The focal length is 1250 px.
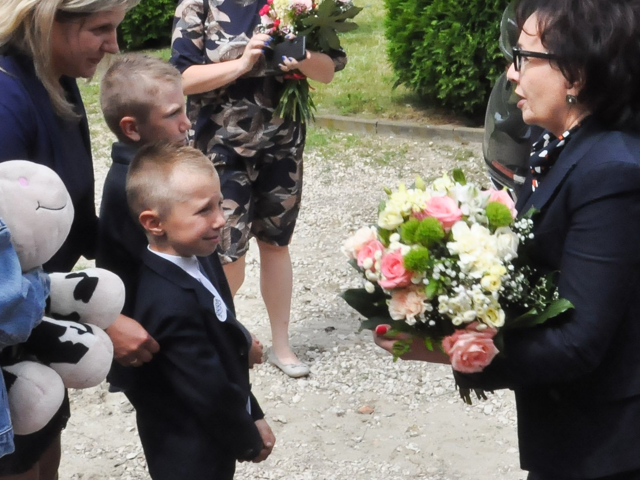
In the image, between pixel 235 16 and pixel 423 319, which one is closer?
pixel 423 319

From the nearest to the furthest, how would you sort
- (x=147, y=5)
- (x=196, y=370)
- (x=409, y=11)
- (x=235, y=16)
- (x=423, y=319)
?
1. (x=423, y=319)
2. (x=196, y=370)
3. (x=235, y=16)
4. (x=409, y=11)
5. (x=147, y=5)

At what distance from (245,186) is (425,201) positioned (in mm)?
2963

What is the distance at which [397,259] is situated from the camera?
2.71 m

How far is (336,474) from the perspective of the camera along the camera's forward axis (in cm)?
509

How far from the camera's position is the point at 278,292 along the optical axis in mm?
5980

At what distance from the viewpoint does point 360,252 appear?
9.21 ft

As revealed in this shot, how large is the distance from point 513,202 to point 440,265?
36 cm

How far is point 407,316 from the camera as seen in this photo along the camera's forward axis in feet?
8.91

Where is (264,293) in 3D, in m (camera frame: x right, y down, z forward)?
(-0.26, 0.25, 5.96)

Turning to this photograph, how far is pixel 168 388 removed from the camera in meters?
3.32

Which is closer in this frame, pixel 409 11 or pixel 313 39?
pixel 313 39

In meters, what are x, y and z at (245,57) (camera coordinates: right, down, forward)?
(-0.32, -0.79, 5.40)

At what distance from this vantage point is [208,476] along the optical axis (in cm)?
337

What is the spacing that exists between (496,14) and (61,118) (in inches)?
255

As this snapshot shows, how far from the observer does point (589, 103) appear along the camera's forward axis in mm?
2824

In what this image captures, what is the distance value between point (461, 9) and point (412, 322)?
23.2 feet

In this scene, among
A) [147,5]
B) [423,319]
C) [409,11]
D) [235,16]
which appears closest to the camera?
[423,319]

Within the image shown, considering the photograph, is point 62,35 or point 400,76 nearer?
point 62,35

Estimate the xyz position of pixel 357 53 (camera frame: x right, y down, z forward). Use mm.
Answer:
(393, -1946, 12896)

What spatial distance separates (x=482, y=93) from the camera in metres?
9.74

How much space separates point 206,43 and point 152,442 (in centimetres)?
259

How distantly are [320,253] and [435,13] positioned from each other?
2.86 m
